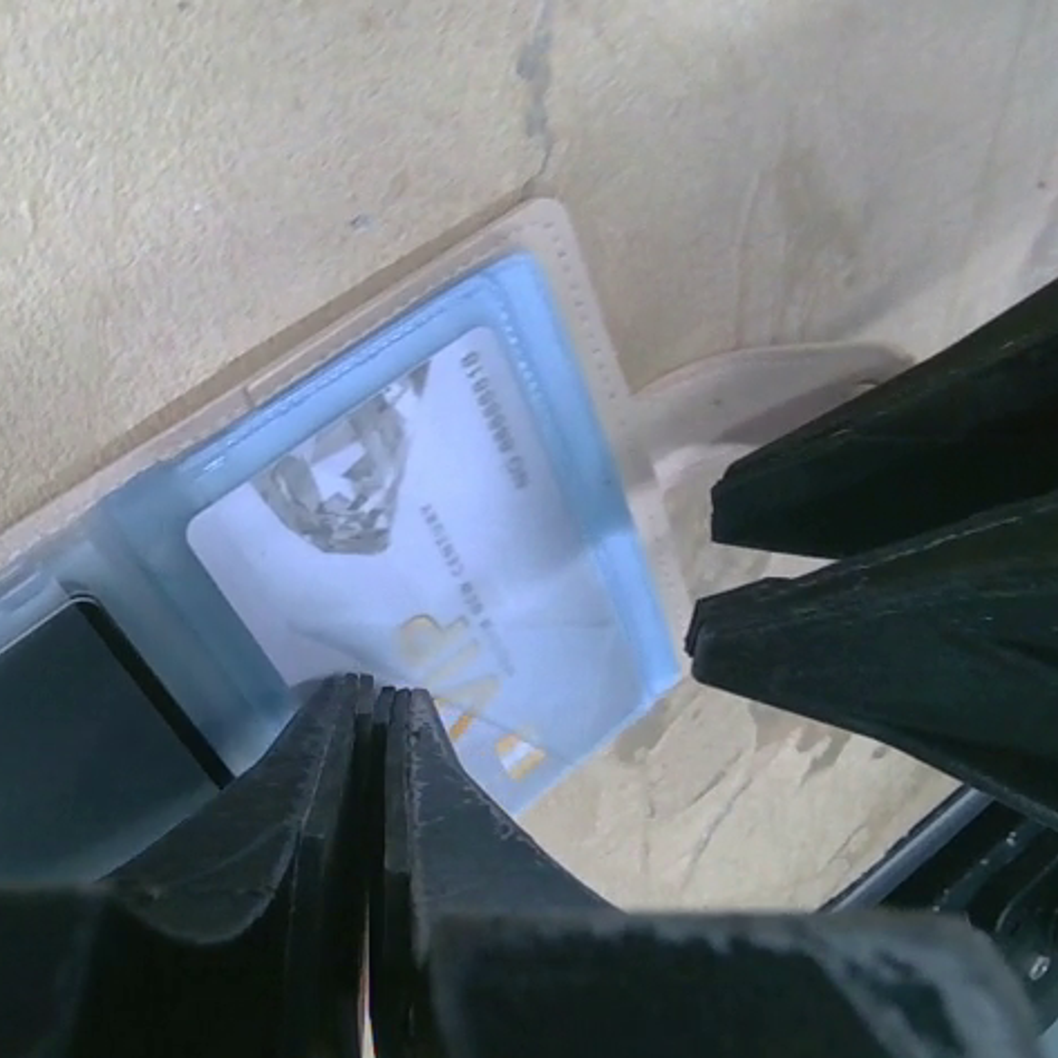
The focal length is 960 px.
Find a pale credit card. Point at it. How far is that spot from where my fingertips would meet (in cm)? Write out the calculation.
Where the fingertips would meet: at (377, 703), depth ≈ 14.8 cm
Pale credit card: at (397, 560), depth ≈ 15.5 cm
Forward = object depth − fingertip depth = 15.5 − 14.8 = 0.7 cm
Right of the fingertips ≈ 0.3 cm
Down from the fingertips ≈ -2.2 cm
Straight-line distance = √(forward² + right² + down²) = √(0.7² + 0.3² + (-2.2)²) = 2.3 cm
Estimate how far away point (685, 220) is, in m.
0.167
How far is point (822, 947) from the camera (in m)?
0.032
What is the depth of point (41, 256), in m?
0.119
